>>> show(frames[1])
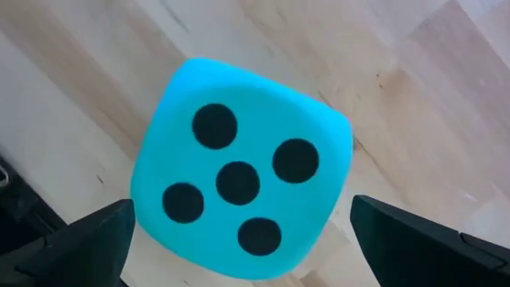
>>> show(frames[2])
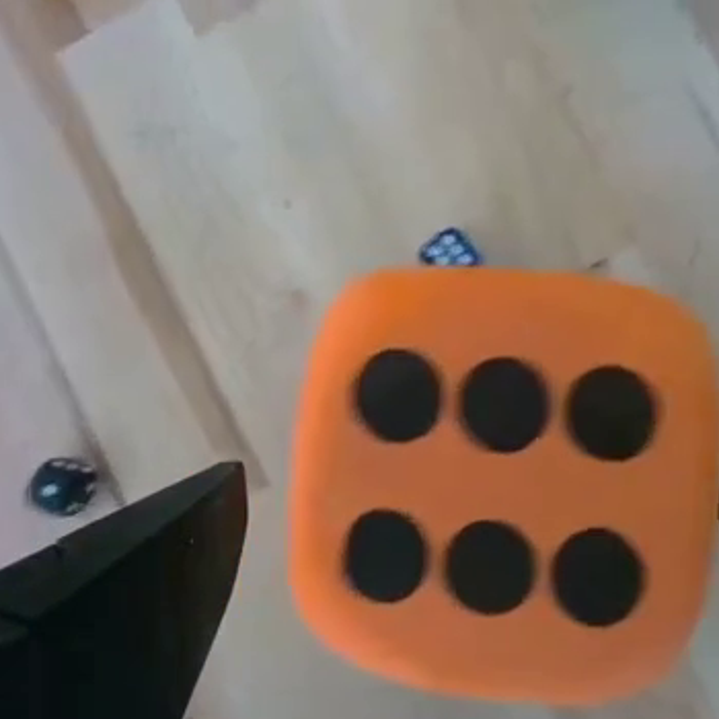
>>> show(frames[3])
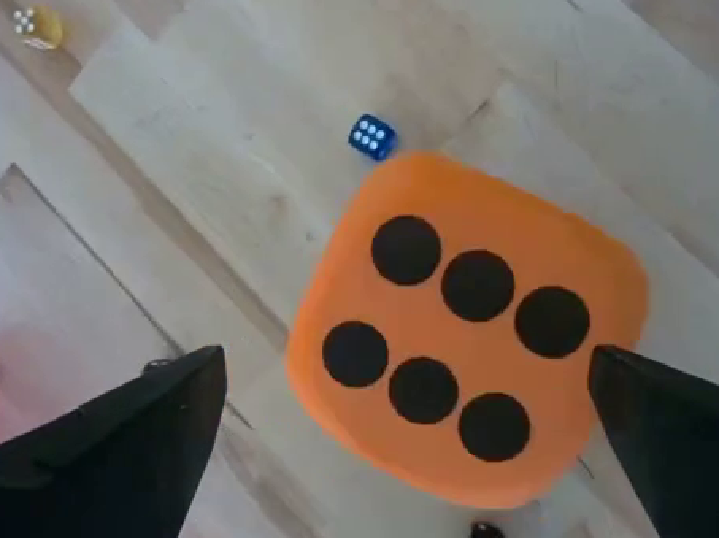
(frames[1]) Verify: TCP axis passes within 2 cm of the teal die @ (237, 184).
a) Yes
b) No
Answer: a)
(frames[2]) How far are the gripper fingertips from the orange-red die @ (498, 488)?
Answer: 0.9 cm
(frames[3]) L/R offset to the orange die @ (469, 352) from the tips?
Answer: Right: 1.5 cm
